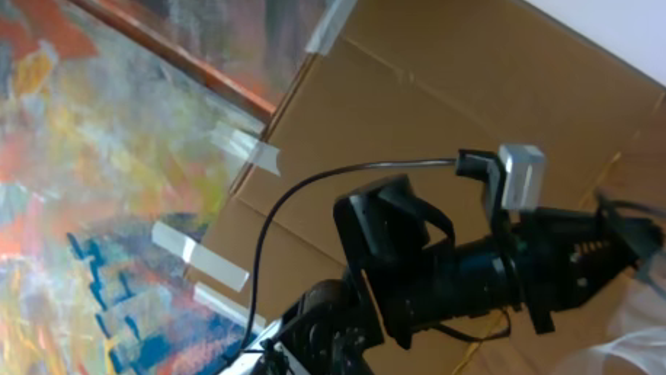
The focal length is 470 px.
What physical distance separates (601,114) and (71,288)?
114.7 cm

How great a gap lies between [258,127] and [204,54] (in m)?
0.181

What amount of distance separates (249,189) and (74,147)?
392 millimetres

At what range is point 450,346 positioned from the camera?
38.43 inches

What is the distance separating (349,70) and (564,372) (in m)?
0.630

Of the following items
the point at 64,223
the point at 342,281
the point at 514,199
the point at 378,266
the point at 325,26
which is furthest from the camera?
the point at 64,223

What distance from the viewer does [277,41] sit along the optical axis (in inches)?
36.94

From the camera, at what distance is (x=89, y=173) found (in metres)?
0.979

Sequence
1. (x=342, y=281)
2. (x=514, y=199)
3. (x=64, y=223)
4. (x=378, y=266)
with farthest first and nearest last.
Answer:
(x=64, y=223) > (x=342, y=281) > (x=378, y=266) > (x=514, y=199)

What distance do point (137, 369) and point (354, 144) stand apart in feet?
2.289

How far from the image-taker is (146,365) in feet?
3.331

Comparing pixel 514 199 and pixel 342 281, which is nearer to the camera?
pixel 514 199

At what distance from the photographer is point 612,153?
93.3 cm

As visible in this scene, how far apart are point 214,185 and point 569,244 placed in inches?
29.41

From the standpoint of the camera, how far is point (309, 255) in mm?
975

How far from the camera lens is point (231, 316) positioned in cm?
99.4

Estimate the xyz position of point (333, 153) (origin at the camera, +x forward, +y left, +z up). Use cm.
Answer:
(95.3, 0.1, 6.7)

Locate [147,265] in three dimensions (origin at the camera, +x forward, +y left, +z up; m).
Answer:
(0.993, 0.405, -0.169)

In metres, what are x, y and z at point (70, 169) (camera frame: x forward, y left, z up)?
(0.980, 0.568, 0.040)

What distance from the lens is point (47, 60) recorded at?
0.959 m

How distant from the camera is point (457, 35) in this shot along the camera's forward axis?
922 mm

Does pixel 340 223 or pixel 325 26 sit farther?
pixel 325 26

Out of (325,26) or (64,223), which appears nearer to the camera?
(325,26)
